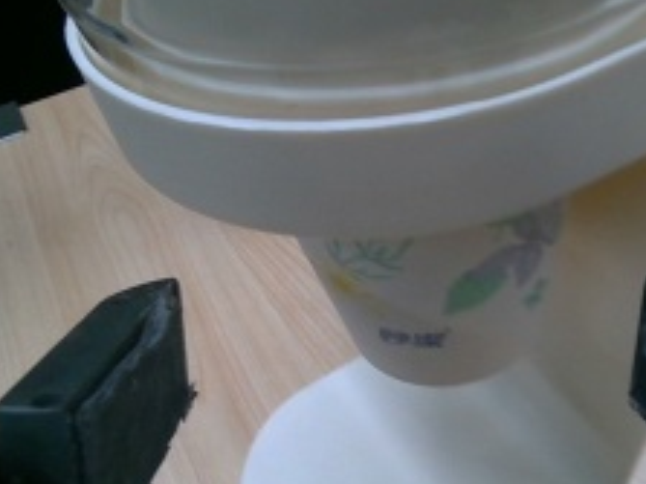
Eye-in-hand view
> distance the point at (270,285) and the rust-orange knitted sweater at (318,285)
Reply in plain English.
I can't see the rust-orange knitted sweater here.
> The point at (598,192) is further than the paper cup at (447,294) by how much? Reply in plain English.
The front-to-back separation from the paper cup at (447,294) back to the point at (598,192) is 21 mm.
